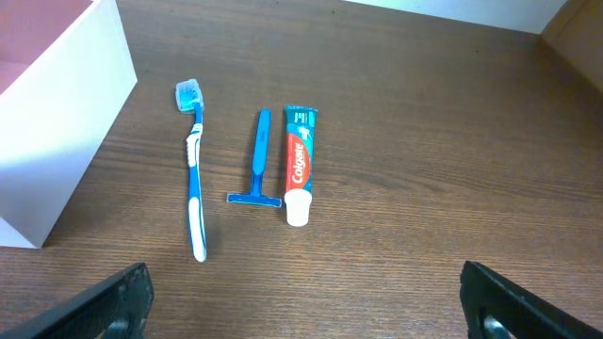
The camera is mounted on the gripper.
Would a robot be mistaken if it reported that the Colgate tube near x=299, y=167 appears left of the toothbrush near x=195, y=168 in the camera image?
yes
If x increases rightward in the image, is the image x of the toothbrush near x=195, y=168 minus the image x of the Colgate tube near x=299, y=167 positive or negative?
negative
